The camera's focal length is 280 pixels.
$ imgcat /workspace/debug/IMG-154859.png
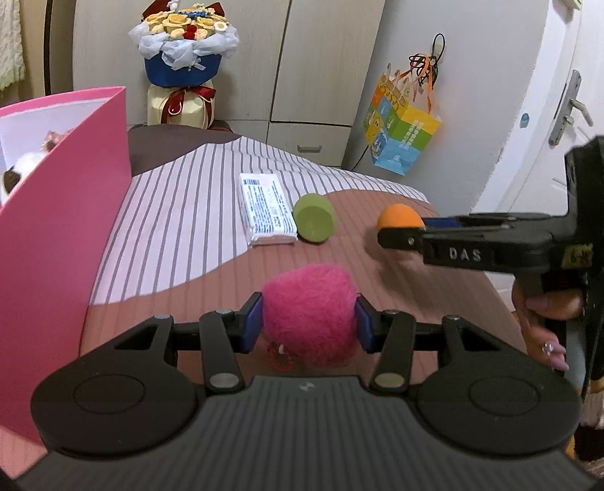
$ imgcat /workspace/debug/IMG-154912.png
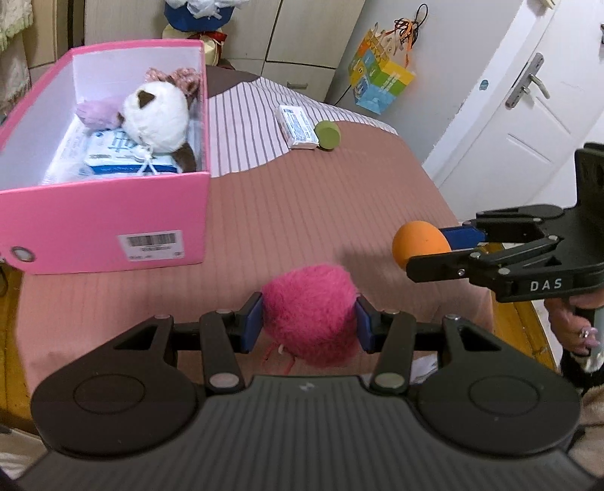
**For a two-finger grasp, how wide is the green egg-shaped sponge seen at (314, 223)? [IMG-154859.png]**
1.4 in wide.

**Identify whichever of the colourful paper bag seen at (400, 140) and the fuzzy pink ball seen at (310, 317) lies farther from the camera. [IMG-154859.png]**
I think the colourful paper bag.

